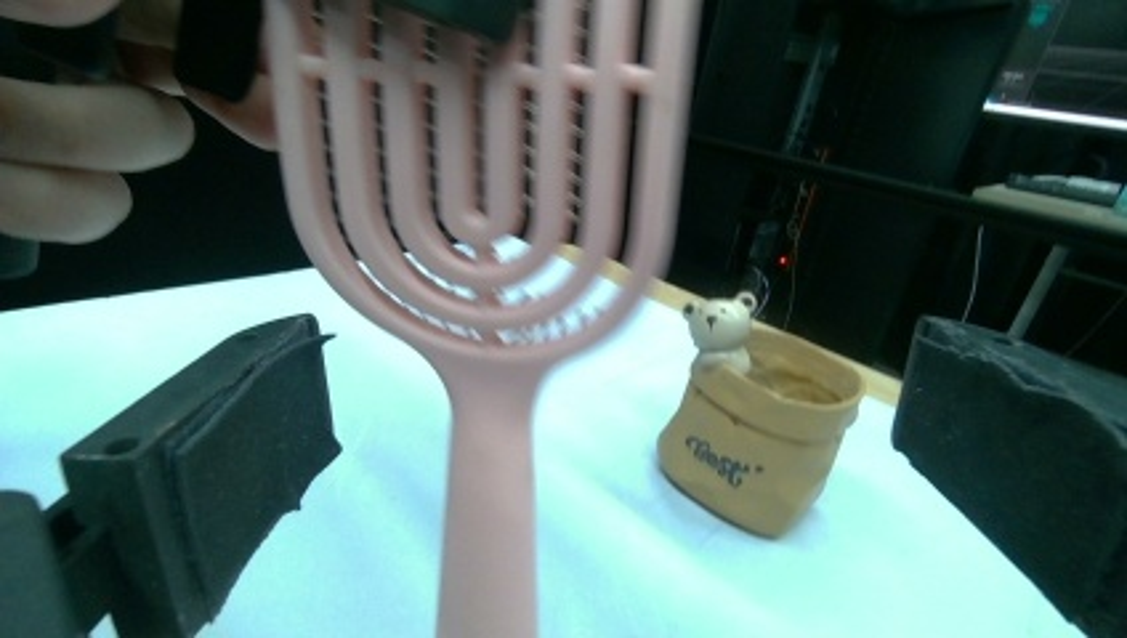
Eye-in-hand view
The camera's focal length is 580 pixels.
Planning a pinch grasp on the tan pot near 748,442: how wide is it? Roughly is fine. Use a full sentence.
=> The true width of the tan pot near 748,442 is 7 centimetres.
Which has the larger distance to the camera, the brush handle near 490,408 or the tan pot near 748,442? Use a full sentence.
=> Of the brush handle near 490,408 and the tan pot near 748,442, the one farther from the camera is the tan pot.
